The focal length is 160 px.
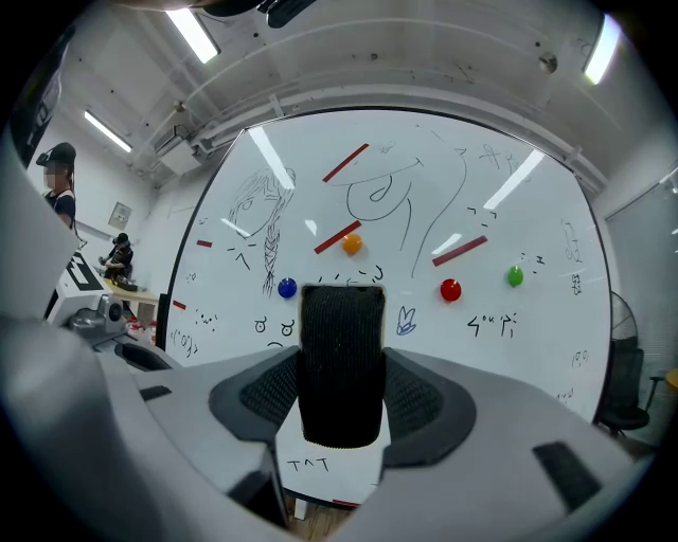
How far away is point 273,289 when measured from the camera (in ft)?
0.765

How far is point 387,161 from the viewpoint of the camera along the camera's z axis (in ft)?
0.854

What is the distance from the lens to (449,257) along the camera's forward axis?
202mm

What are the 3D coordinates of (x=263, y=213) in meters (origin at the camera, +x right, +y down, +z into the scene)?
(-0.147, -0.107, 0.275)

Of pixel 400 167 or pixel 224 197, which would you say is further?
pixel 224 197

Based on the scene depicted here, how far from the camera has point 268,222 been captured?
266 mm

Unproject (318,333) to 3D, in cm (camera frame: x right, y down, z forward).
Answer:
(-1.3, 3.7, 8.7)

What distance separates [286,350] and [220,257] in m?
0.282

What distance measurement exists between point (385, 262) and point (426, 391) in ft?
0.588

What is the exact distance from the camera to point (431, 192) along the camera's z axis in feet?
0.757

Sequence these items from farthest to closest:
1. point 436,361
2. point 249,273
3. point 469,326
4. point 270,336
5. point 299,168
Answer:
point 299,168, point 249,273, point 270,336, point 469,326, point 436,361

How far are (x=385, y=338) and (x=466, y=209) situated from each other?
0.791 ft

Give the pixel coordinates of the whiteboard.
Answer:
(541,318)

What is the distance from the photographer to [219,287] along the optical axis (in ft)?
0.828

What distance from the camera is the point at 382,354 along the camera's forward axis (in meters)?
0.085

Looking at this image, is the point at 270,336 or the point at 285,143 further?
the point at 285,143

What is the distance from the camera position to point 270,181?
294 millimetres

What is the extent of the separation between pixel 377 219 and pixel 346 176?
108 mm
